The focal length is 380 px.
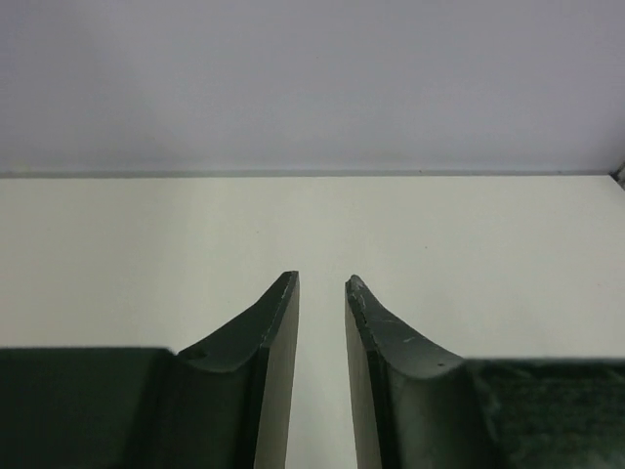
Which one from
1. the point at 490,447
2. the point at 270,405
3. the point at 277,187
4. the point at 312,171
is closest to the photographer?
the point at 490,447

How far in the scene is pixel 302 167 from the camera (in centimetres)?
67.7

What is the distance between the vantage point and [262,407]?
0.236ft

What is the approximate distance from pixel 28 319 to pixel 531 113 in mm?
798

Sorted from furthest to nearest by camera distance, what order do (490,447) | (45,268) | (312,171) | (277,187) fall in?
1. (312,171)
2. (277,187)
3. (45,268)
4. (490,447)

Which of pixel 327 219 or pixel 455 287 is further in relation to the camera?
pixel 327 219

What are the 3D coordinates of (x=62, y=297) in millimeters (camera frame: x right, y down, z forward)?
(-312, 76, 462)

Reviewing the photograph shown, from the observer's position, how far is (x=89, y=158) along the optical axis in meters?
0.608

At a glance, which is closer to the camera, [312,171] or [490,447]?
[490,447]

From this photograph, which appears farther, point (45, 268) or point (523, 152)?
point (523, 152)

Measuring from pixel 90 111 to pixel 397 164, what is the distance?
50.4cm

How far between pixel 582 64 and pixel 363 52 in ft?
1.165

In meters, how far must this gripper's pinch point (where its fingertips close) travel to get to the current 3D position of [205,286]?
0.373

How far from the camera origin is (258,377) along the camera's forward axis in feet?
0.224

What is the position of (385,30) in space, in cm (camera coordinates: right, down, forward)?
(9.2, -27.8, 51.5)

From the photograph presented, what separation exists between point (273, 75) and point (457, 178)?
0.368 metres

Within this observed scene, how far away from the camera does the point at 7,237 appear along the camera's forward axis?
1.685ft

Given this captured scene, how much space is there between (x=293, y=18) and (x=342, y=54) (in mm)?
83

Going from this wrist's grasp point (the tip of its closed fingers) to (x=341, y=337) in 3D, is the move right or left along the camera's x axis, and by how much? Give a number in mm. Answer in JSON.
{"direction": "right", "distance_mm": 28}

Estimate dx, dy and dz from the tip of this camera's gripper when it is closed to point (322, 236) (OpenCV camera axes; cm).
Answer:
(0.7, -1.7, 41.6)

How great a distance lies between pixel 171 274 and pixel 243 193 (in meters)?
0.178

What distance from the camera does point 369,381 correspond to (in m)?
0.076

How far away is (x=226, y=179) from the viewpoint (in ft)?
2.072

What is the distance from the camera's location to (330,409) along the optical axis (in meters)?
0.403

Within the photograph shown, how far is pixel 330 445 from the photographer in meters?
0.380

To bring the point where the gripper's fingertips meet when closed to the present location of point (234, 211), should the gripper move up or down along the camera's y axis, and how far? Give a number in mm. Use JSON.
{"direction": "up", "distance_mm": 55}

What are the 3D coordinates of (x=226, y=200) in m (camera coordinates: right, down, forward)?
(-0.143, -0.054, 0.597)
